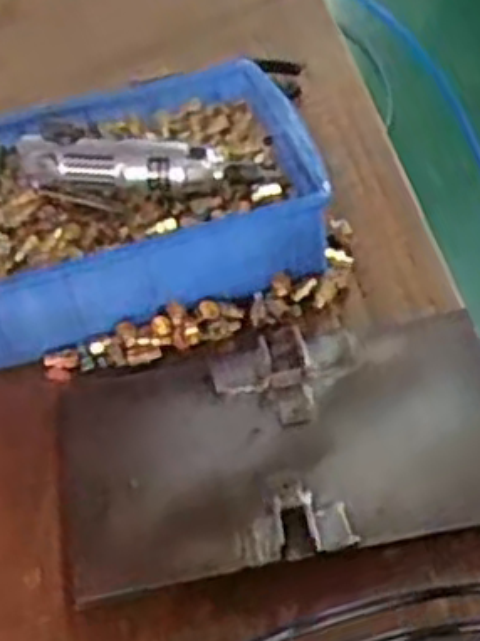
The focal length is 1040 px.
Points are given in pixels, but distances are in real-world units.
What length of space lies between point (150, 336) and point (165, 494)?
161 millimetres

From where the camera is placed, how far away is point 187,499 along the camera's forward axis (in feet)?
2.104

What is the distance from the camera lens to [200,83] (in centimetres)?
88.9

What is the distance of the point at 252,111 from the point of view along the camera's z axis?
857 millimetres

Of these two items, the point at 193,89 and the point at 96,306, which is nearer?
the point at 96,306

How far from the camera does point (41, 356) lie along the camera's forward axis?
77.1 centimetres

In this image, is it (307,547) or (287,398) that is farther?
(287,398)

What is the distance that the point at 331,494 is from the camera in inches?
25.39

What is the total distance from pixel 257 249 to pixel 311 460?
17.9cm

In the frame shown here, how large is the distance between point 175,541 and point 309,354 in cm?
17.5

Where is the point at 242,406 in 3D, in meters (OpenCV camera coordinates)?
(0.002, 0.058, 0.699)

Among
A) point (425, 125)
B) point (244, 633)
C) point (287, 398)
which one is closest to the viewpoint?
point (244, 633)

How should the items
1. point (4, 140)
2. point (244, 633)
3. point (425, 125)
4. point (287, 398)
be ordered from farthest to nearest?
point (425, 125) → point (4, 140) → point (287, 398) → point (244, 633)

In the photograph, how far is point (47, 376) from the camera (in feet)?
2.537

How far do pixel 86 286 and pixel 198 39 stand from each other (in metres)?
0.450

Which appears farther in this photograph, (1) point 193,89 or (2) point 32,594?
(1) point 193,89

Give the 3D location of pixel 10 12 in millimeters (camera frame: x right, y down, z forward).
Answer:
(-221, -298, 1051)

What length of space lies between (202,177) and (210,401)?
0.191 meters

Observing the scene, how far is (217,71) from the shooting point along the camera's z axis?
88.2cm

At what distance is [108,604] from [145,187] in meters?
0.334

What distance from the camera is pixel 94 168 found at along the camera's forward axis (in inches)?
31.63

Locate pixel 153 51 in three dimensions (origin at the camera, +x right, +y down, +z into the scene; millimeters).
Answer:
(-87, -276, 1098)

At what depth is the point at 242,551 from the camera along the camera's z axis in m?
0.621
